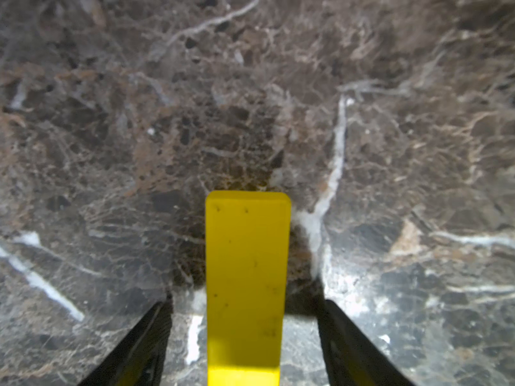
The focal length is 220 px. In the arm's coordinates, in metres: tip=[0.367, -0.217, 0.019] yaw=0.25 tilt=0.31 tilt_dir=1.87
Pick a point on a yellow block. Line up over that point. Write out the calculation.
Yellow block: pixel (247, 217)
Where the gripper would land: (240, 309)
Gap right in the image ≈ 0.003 m
Gap up in the image ≈ 0.044 m
Image right, in the arm's axes = (cos(yaw), sin(yaw)) = (cos(0.25), sin(0.25)) = (0.969, 0.247)
Image up, in the arm's axes = (-sin(yaw), cos(yaw)) = (-0.247, 0.969)
Move = gap right * image right + gap up * image up = 0.003 * (0.969, 0.247) + 0.044 * (-0.247, 0.969) = (-0.008, 0.043) m
Goal = tip + move = (0.367, -0.217) + (-0.008, 0.043) = (0.359, -0.174) m
Distance to move = sqrt((-0.008)^2 + 0.043^2) = 0.044 m
Lined up before moving (within 0.02 m)? 0.044 >= 0.02, so no
